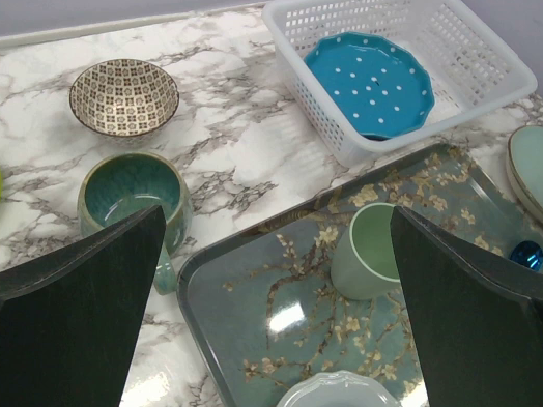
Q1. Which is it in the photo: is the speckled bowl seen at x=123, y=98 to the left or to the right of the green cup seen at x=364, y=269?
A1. left

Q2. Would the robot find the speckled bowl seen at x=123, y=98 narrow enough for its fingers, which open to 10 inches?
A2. yes

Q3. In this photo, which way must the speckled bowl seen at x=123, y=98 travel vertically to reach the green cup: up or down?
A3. down

